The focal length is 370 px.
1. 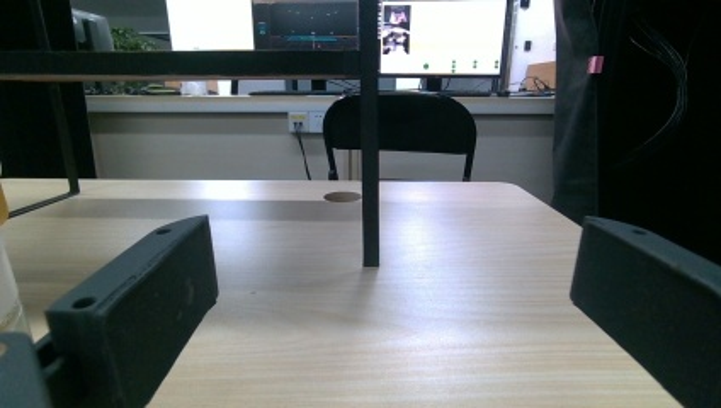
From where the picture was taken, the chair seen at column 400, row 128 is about 1.00 m away.
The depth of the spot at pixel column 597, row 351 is 0.16 m.
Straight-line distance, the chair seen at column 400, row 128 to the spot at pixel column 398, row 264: 0.81 m.
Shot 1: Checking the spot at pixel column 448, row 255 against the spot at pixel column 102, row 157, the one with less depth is the spot at pixel column 448, row 255.
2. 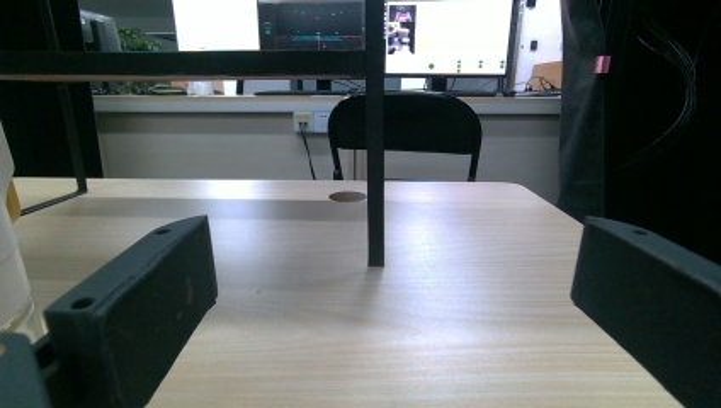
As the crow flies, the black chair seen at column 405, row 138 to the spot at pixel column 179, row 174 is 1.01 m.
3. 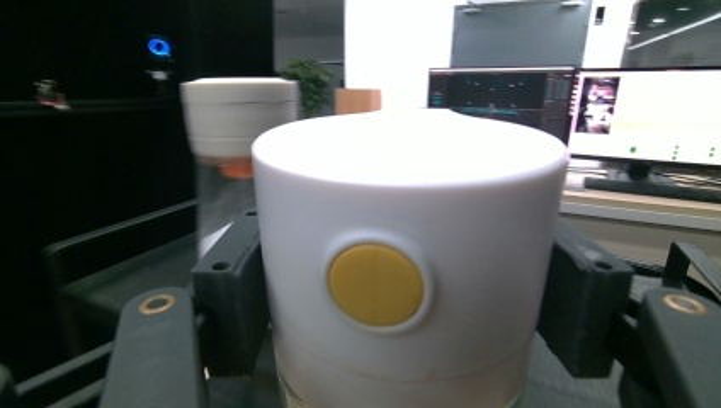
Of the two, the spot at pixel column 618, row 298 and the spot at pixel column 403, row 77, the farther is the spot at pixel column 403, row 77.
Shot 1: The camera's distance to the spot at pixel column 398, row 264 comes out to 0.24 m.
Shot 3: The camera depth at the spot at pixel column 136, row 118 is 1.36 m.
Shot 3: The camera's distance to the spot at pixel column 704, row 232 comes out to 1.14 m.
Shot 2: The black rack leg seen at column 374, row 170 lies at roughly 0.20 m from the camera.
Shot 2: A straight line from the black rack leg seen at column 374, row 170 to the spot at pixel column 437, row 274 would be 0.08 m long.
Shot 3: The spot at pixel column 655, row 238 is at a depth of 1.20 m.
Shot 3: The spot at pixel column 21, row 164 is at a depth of 1.02 m.
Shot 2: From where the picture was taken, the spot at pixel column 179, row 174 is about 1.52 m away.
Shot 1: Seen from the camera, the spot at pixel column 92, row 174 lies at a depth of 1.30 m.
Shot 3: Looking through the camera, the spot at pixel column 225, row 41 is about 1.55 m away.
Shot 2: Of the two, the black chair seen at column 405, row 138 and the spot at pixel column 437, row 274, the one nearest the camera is the spot at pixel column 437, row 274.
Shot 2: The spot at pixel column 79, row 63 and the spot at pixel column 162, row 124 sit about 1.40 m from each other.
